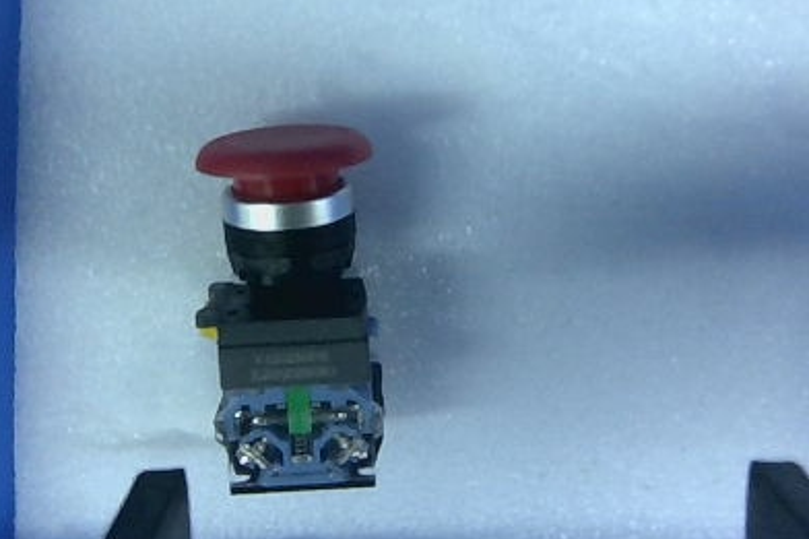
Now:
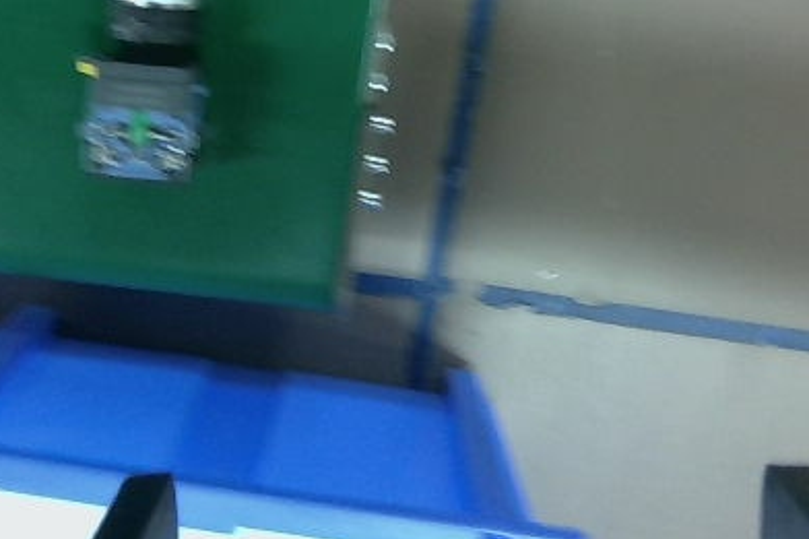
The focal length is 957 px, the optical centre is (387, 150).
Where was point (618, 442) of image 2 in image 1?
out of view
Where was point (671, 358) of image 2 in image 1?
out of view
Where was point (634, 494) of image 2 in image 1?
out of view
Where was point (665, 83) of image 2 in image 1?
out of view
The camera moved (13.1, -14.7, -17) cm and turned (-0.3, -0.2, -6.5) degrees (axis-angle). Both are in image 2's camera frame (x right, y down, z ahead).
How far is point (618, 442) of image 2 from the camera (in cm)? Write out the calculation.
In image 1: out of view, so can't triangulate
Depth ≈ 44.1 cm
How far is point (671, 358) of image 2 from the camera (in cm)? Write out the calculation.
In image 1: out of view, so can't triangulate
Depth ≈ 43.6 cm
